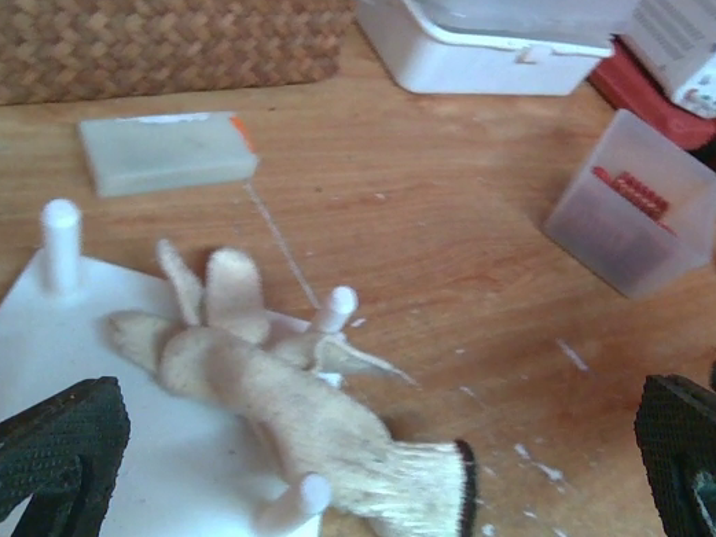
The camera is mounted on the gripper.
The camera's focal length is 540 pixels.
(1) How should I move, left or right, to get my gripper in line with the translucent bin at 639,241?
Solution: Right.
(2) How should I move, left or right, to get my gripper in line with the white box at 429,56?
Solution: Right.
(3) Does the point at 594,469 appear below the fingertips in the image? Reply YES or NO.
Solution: YES.
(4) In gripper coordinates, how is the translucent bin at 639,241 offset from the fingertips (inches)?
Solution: Right: 8 inches; down: 5 inches; forward: 11 inches.
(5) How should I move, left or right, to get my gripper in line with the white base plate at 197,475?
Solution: Left.
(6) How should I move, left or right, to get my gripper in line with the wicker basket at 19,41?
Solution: Left.
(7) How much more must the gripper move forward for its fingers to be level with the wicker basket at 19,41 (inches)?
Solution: 9 inches.
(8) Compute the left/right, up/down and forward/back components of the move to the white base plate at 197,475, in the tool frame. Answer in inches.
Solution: Left: 3 inches; down: 5 inches; forward: 3 inches.
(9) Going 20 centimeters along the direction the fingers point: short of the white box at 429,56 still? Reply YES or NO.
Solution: YES.
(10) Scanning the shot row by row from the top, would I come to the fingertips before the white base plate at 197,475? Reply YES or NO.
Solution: YES.
